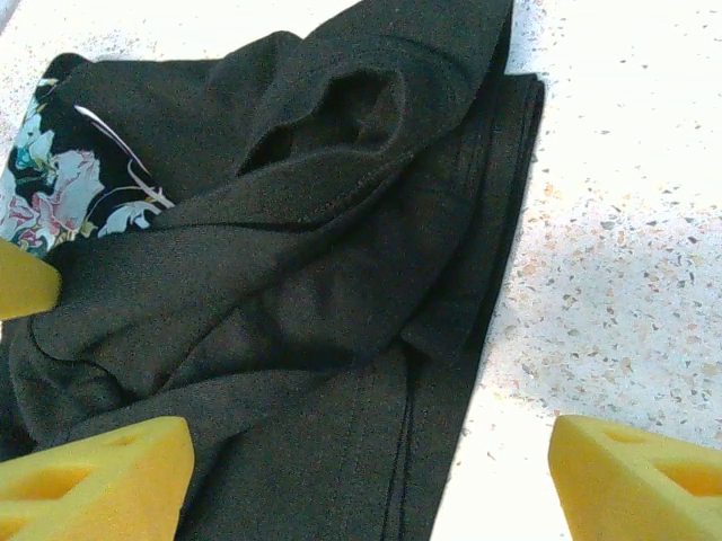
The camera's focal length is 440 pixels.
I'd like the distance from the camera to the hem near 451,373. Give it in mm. Somewhere near 167 millimetres.
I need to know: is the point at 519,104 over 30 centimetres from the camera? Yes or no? no
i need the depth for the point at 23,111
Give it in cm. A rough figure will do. Depth: 32 centimetres.
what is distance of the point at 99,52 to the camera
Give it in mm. 309 millimetres or so.
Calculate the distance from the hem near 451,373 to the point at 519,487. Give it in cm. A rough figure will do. Around 5 centimetres.
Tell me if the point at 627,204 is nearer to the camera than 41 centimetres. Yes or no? yes
